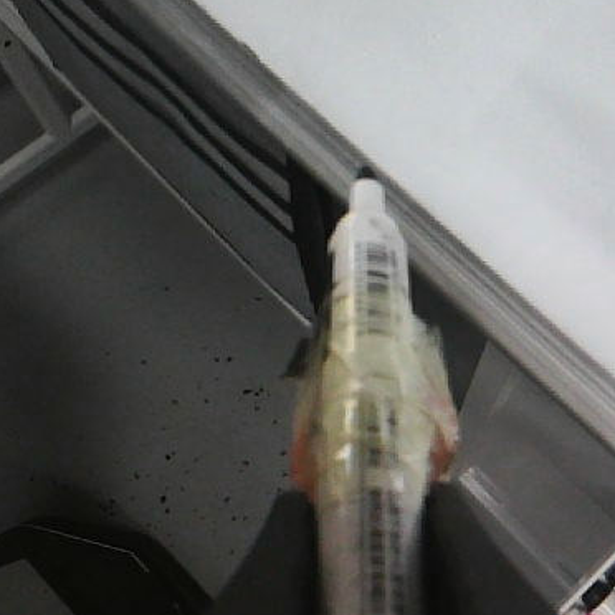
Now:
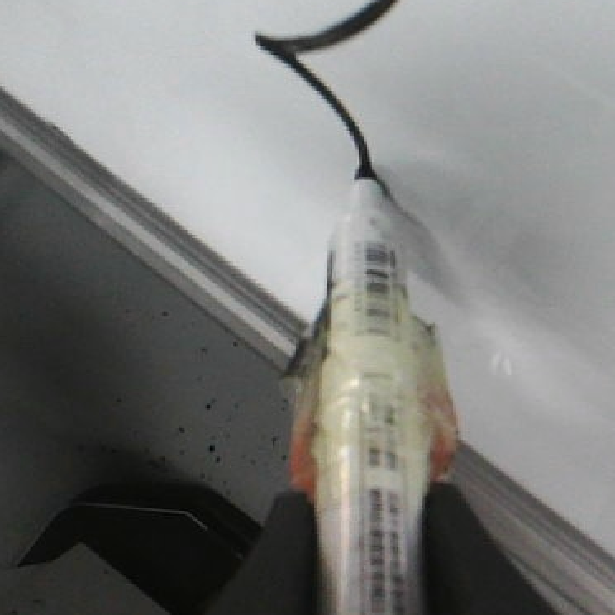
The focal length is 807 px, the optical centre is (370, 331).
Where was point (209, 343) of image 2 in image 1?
[181, 396]
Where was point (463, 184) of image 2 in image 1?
[570, 79]
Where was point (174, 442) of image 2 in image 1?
[127, 487]
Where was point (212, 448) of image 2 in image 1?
[163, 499]
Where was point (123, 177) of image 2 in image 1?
[286, 87]
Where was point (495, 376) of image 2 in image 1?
[559, 239]
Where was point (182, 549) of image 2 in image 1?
[121, 586]
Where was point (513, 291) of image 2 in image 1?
[589, 164]
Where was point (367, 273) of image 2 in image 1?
moved
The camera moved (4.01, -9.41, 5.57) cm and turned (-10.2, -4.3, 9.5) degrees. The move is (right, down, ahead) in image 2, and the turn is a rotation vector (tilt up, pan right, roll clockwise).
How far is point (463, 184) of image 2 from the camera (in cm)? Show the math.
Match in image 1: (570, 79)
Lens distortion: small
With the camera's turn undone = (570, 79) rotated by (10.2, 4.3, -9.5) degrees = (593, -136)
Parallax in y = -136 - 184 = -320 px
Pixels from centre = -136 - 331 = -467 px
Depth = (focal length · move down - pixels from centre · move ahead) / parallax = (807 · (-9.41) - (-467) · 5.57) / (-320) = (-7593.87 - (-2601.19)) / (-320) = -4992.68 / (-320) = 15.6 cm
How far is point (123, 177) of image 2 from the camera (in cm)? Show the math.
Match in image 1: (286, 87)
Lens distortion: small
With the camera's turn undone = (286, 87) rotated by (10.2, 4.3, -9.5) degrees = (289, -64)
Parallax in y = -64 - 177 = -241 px
Pixels from centre = -64 - 331 = -395 px
Depth = (focal length · move down - pixels from centre · move ahead) / parallax = (807 · (-9.41) - (-395) · 5.57) / (-241) = (-7593.87 - (-2200.15)) / (-241) = -5393.72 / (-241) = 22.4 cm
